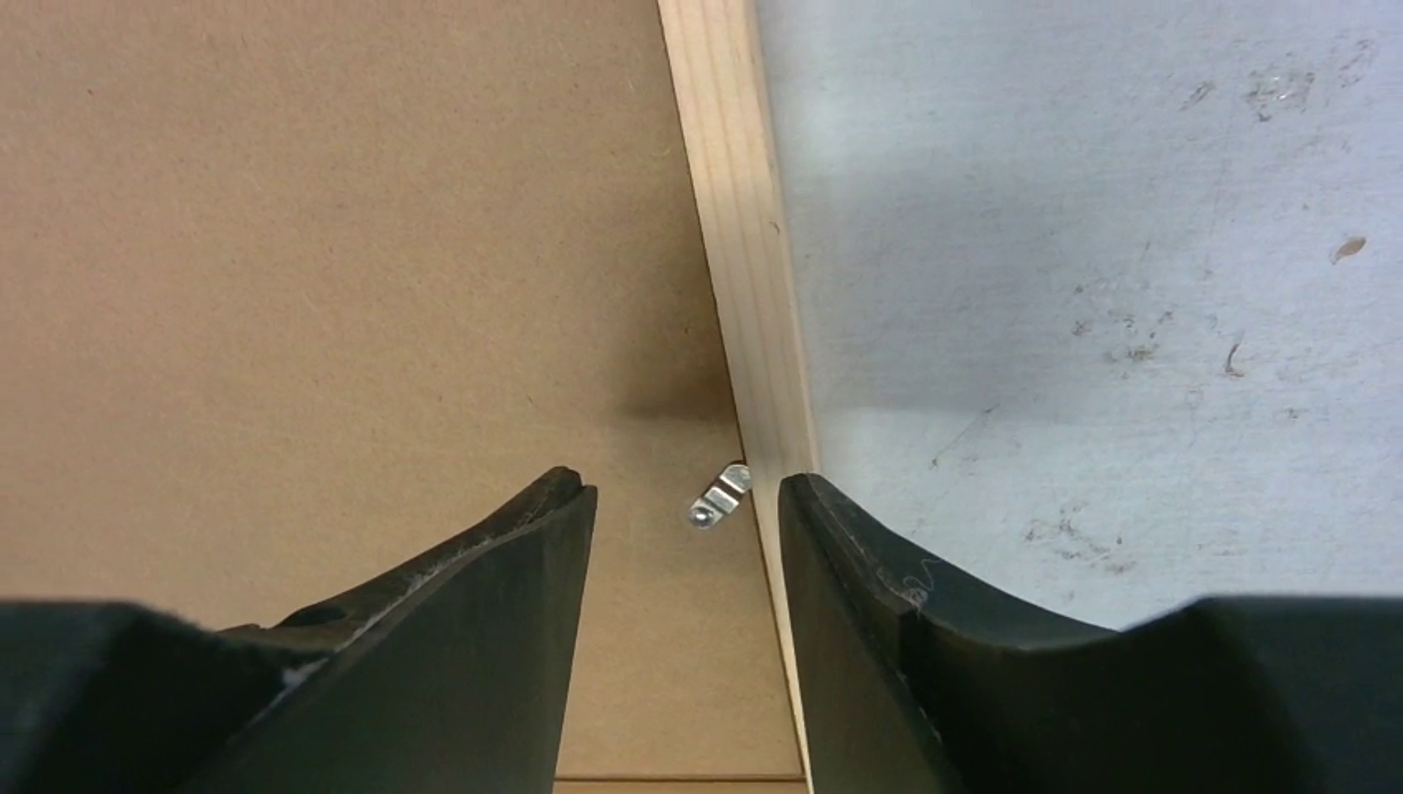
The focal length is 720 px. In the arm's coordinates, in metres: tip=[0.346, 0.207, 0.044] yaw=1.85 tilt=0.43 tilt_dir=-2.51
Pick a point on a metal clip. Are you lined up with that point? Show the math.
Metal clip: pixel (718, 498)
Spot straight below the gripper: (700, 420)
Gap right in the picture ≈ 0.005 m
Gap up in the picture ≈ -0.022 m
Picture right, in the arm's axes = (cos(yaw), sin(yaw)) = (cos(1.85), sin(1.85)) = (-0.276, 0.961)
Picture up, in the arm's axes = (-sin(yaw), cos(yaw)) = (-0.961, -0.276)
Move = gap right · picture right + gap up · picture up = 0.005 · (-0.276, 0.961) + (-0.022) · (-0.961, -0.276) = (0.020, 0.011) m
Target = tip + move = (0.346, 0.207) + (0.020, 0.011) = (0.366, 0.218) m
Distance to move = √(0.020² + 0.011²) = 0.023 m
Lined up (within 0.02 m)? 0.023 ≥ 0.02, so no
